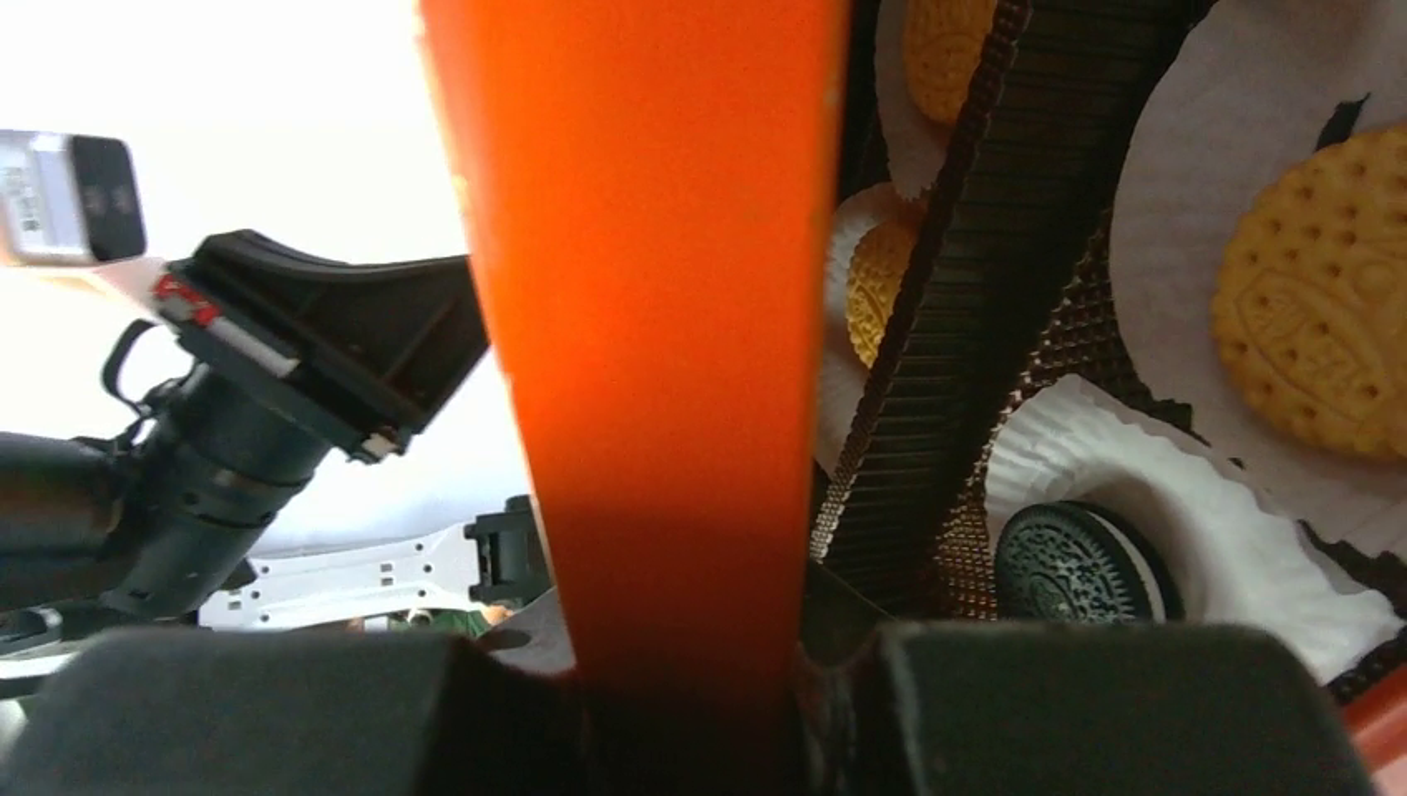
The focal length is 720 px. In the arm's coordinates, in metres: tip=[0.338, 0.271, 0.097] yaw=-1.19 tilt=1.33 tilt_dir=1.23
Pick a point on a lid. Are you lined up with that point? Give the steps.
Lid: pixel (662, 332)
Where the gripper would land if lowered straight down: (1061, 458)
Error right in the image ~ 0.088 m (measured parallel to the ground, though from here the point appears left of the landing spot)
Error up in the image ~ 0.040 m
Image right, in the arm's axes = (cos(yaw), sin(yaw)) = (cos(-1.19), sin(-1.19)) = (0.372, -0.928)
Image up, in the arm's axes = (-sin(yaw), cos(yaw)) = (0.928, 0.372)
Move = error right * image right + error up * image up = 0.088 * (0.372, -0.928) + 0.040 * (0.928, 0.372) = (0.070, -0.067) m
Target = tip + move = (0.338, 0.271) + (0.070, -0.067) = (0.408, 0.204) m
Distance to move = sqrt(0.070**2 + (-0.067)**2) = 0.097 m
Lined up (within 0.02 m)? 0.097 >= 0.02, so no
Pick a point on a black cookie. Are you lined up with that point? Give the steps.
Black cookie: pixel (1080, 564)
Where the gripper would land if lowered straight down: (1061, 458)
Error right in the image ~ 0.012 m
Error up in the image ~ -0.023 m
Image right, in the arm's axes = (cos(yaw), sin(yaw)) = (cos(-1.19), sin(-1.19)) = (0.372, -0.928)
Image up, in the arm's axes = (-sin(yaw), cos(yaw)) = (0.928, 0.372)
Move = error right * image right + error up * image up = 0.012 * (0.372, -0.928) + (-0.023) * (0.928, 0.372) = (-0.017, -0.020) m
Target = tip + move = (0.338, 0.271) + (-0.017, -0.020) = (0.321, 0.251) m
Distance to move = sqrt((-0.017)**2 + (-0.020)**2) = 0.026 m
Lined up (within 0.02 m)? 0.026 >= 0.02, so no
